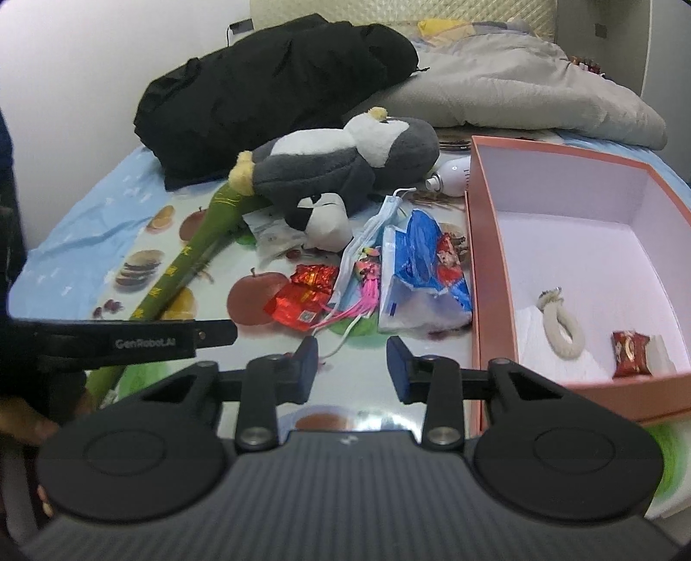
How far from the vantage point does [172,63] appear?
146.1 cm

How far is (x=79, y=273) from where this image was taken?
18.32 inches

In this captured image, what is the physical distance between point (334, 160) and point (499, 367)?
0.395 meters

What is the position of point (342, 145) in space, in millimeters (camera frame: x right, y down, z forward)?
(-13, -177, 443)

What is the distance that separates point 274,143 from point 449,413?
0.513m

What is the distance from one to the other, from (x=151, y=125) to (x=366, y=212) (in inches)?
21.40

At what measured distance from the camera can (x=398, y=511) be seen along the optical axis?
0.125 ft

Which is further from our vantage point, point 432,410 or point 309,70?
point 309,70

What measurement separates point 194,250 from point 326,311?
215 millimetres

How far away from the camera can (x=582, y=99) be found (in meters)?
0.534

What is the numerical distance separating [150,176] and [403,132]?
652 mm

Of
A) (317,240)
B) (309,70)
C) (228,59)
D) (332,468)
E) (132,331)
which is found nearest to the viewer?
(332,468)

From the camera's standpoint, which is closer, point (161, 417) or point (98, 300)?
point (161, 417)

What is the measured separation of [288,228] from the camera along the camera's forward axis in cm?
42.2

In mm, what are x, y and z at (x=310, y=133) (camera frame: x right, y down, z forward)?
(-61, -201, 450)

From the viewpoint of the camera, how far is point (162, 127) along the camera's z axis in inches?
22.47

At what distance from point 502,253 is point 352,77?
0.469 meters

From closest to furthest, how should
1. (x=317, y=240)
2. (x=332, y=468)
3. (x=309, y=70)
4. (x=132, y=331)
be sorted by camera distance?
(x=332, y=468), (x=132, y=331), (x=317, y=240), (x=309, y=70)

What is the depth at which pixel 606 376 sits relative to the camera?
0.775 ft

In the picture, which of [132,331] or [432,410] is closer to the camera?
[432,410]

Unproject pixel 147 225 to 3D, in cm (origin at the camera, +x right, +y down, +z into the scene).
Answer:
(-40.3, -8.1, 53.9)

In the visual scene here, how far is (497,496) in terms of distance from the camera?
0.039 meters

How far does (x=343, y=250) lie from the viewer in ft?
1.273
